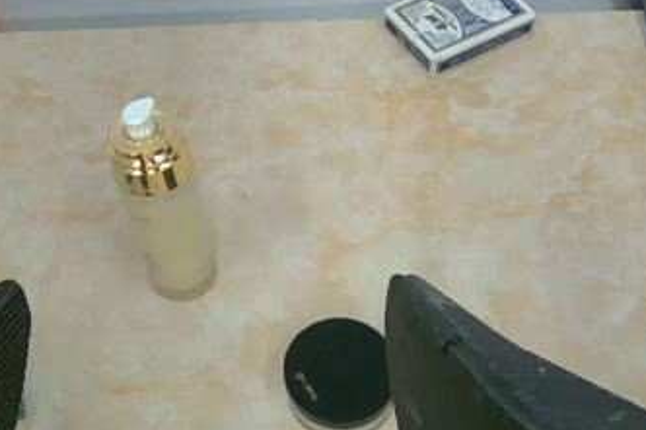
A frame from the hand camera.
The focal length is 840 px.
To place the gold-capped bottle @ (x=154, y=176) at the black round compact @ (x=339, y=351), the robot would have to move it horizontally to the right in the image.
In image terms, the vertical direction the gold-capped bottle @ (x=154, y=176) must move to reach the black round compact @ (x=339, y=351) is down.
